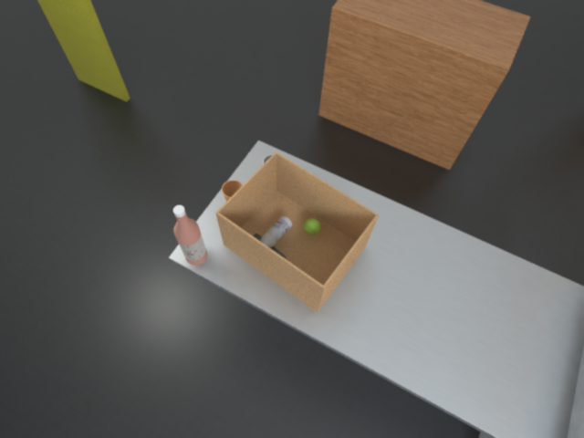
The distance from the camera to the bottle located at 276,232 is 1.43 metres.
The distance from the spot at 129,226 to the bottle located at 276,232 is 1.10 metres.
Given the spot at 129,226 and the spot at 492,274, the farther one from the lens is the spot at 129,226.
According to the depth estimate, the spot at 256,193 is 1.44 metres from the camera.
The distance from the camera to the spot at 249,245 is 1.29 metres.
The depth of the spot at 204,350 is 1.88 metres.
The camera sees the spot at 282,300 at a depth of 1.37 metres.
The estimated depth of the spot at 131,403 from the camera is 1.76 metres.
